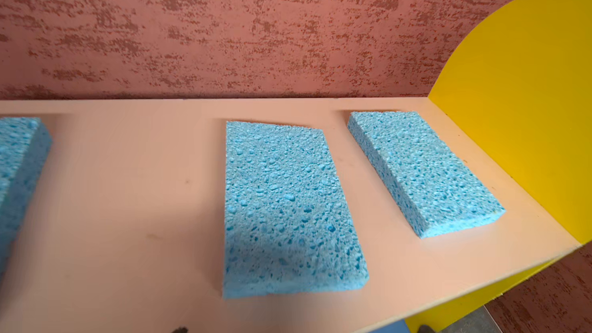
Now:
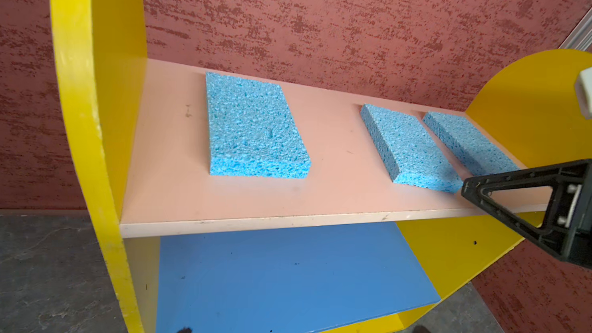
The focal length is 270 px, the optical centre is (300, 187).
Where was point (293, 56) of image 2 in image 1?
[180, 45]
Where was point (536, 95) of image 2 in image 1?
[525, 66]
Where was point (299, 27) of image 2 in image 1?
[172, 2]
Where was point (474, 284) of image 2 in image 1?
hidden
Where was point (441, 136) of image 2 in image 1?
[369, 153]
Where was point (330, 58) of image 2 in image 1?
[236, 40]
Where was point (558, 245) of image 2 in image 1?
moved
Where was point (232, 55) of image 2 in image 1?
[88, 55]
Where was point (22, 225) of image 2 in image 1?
out of view
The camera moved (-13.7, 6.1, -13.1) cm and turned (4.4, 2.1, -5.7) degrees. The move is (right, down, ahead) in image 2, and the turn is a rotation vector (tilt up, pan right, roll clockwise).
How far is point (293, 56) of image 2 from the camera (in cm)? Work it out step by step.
In image 1: (180, 45)
Lens distortion: small, but non-square pixels can throw off triangulation
Estimated depth ≈ 48.3 cm
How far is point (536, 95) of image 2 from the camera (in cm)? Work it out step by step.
In image 1: (525, 66)
Lens distortion: small, but non-square pixels can throw off triangulation
Estimated depth ≈ 38.1 cm
